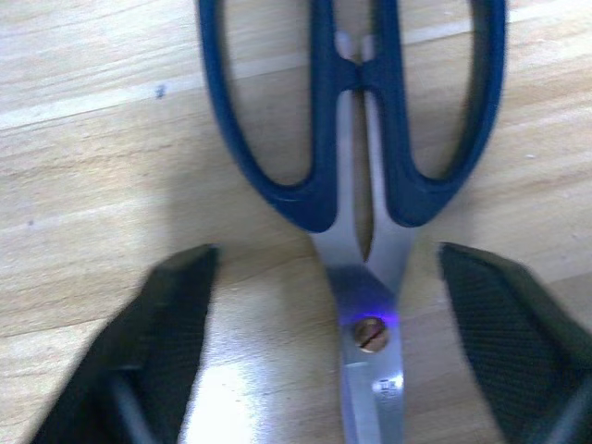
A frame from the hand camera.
the scissors at (356, 176) depth: 103 mm
depth of the spot at pixel (45, 105): 101 mm
est. distance the scissors at (356, 176) to the spot at pixel (45, 105): 89 mm
Distance (the spot at pixel (415, 234), the spot at pixel (518, 249)): 39 mm
the spot at pixel (478, 199) distance to camera: 110 mm
